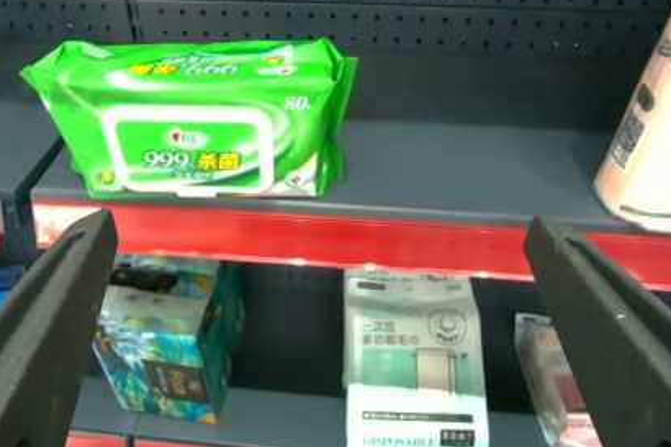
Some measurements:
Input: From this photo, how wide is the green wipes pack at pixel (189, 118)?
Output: 4.1 inches.
